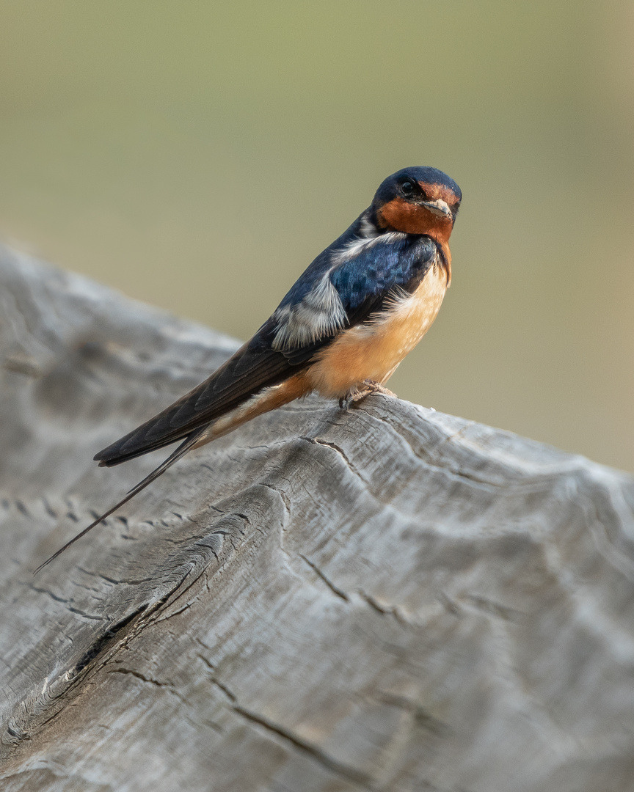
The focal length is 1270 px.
A gripper closing on the barn swallow at <324, 325> needs an opening of about 1.6 inches.
At full length, the barn swallow at <324, 325> measures close to 6.7 inches.
